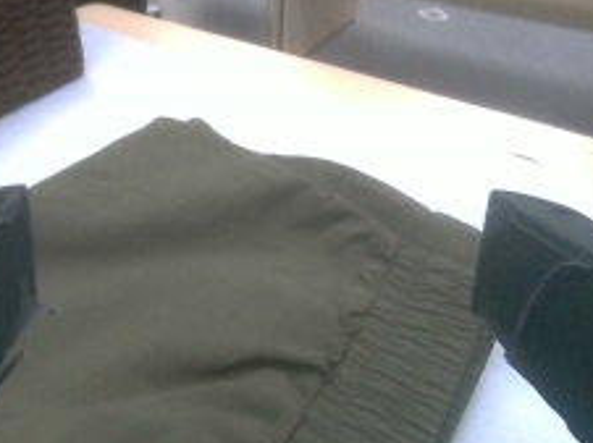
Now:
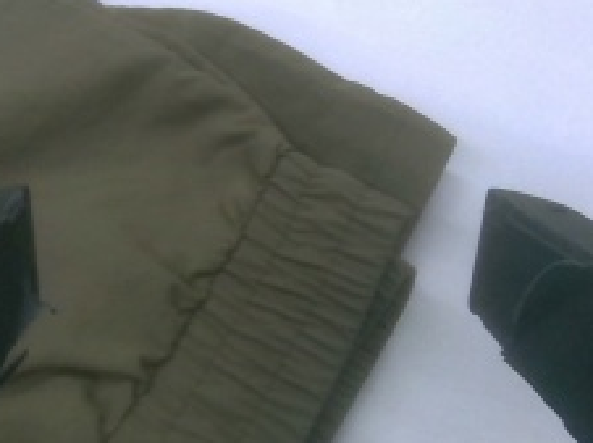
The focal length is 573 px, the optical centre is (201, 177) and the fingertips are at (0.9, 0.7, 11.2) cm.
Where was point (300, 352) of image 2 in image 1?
[432, 364]
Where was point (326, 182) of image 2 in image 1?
[435, 261]
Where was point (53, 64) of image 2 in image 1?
[227, 178]
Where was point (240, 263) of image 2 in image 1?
[380, 309]
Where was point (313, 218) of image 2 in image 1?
[430, 283]
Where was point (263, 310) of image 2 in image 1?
[401, 338]
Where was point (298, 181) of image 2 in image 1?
[415, 261]
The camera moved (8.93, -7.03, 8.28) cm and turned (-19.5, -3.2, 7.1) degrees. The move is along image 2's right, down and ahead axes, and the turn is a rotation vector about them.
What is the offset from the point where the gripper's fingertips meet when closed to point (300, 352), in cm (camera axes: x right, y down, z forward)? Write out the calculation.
Match in image 1: (432, 364)
Lens distortion: small
Without the rotation = (432, 364) rotated by (19.5, 3.2, -7.1) degrees = (469, 134)
Parallax in y = 134 - 352 = -218 px
Pixels from centre = 134 - 177 = -43 px
Depth = (focal length · move down - pixels from centre · move ahead) / parallax = (573 · (-7.03) - (-43) · 8.28) / (-218) = (-4028.19 - (-356.04)) / (-218) = -3672.15 / (-218) = 16.8 cm
Right of the camera = (x - centre x) · depth / focal length = (300 - 201) · 16.8 / 573 = 2.9 cm
Down from the camera = (y - centre y) · depth / focal length = (352 - 177) · 16.8 / 573 = 5.1 cm
From the fingertips = (right, down, depth) - fingertips = (2.9, 5.1, 16.8) - (0.9, 0.7, 11.2) = (2.0, 4.4, 5.6) cm
If I closed now, would that point be between the fingertips? no
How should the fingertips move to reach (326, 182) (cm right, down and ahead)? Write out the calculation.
Match in image 1: (435, 261)
Lens distortion: small
Without the rotation = (435, 261) rotated by (19.5, 3.2, -7.1) degrees = (474, 31)
Parallax in y = 31 - 182 = -151 px
Pixels from centre = 31 - 177 = -146 px
Depth = (focal length · move down - pixels from centre · move ahead) / parallax = (573 · (-7.03) - (-146) · 8.28) / (-151) = (-4028.19 - (-1208.88)) / (-151) = -2819.31 / (-151) = 18.7 cm
Right of the camera = (x - centre x) · depth / focal length = (326 - 201) · 18.7 / 573 = 4.1 cm
Down from the camera = (y - centre y) · depth / focal length = (182 - 177) · 18.7 / 573 = 0.2 cm
From the fingertips = (right, down, depth) - fingertips = (4.1, 0.2, 18.7) - (0.9, 0.7, 11.2) = (3.2, -0.5, 7.5) cm
If I closed now, would that point be between the fingertips? no
